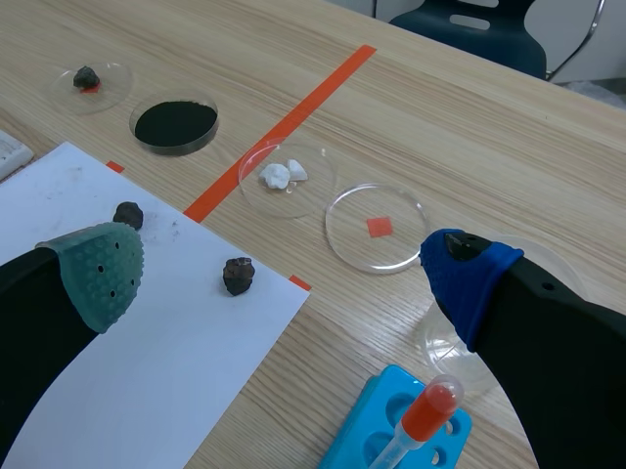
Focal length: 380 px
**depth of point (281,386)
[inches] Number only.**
10.5

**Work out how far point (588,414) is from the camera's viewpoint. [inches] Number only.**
2.6

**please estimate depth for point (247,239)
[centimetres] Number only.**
32.9

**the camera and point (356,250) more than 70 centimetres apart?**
no

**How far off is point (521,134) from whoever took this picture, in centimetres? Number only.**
40.4

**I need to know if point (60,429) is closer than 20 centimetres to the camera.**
no

